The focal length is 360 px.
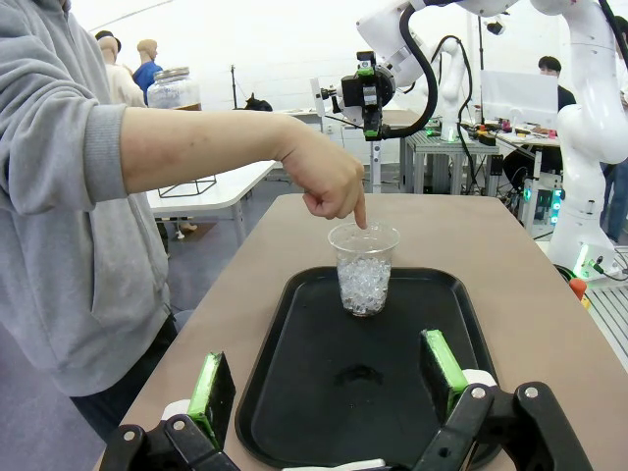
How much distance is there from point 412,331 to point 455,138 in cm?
214.3

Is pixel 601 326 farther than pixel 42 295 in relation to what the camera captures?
Yes

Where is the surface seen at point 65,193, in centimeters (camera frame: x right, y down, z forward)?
(-24.0, -4.6, 28.0)

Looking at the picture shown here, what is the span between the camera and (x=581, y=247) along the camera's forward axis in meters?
0.653

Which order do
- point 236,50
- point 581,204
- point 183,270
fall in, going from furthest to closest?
point 236,50 > point 183,270 > point 581,204

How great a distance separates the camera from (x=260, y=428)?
0.317m

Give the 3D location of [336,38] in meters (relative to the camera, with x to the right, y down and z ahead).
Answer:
(0.224, -2.156, 3.352)

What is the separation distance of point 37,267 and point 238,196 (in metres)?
0.659

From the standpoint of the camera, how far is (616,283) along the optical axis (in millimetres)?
627

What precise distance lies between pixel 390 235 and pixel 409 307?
0.349 ft

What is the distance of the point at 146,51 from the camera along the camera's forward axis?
2.258m

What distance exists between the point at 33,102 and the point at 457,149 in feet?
7.568

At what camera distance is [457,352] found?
38.9cm

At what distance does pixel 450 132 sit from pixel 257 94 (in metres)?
2.410

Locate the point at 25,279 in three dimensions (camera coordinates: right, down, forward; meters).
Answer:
(-0.369, 0.048, 0.342)

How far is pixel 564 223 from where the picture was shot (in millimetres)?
686

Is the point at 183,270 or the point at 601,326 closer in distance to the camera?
the point at 601,326

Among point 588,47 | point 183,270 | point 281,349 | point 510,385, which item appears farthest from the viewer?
point 183,270

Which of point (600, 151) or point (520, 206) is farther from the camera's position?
point (520, 206)

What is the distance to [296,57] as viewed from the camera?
11.551 ft

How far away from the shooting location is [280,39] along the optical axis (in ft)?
11.351

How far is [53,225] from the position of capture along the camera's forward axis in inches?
13.66

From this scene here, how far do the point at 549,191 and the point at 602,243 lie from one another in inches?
81.48
